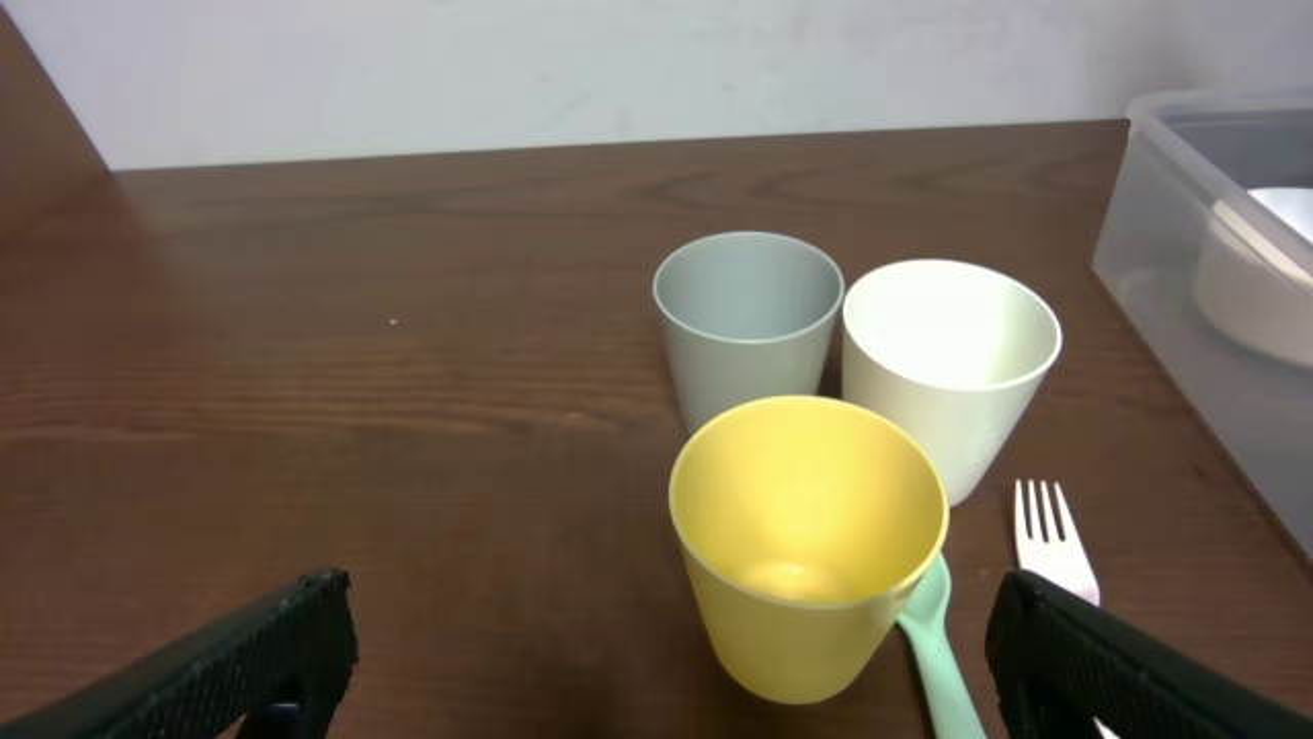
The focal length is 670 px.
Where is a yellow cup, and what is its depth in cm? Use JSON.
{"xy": [809, 501], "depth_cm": 23.8}
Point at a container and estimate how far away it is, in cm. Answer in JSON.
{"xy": [1205, 239], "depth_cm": 29.4}
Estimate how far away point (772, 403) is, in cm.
21.5
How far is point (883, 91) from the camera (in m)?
0.55
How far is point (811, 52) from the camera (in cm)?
53.3
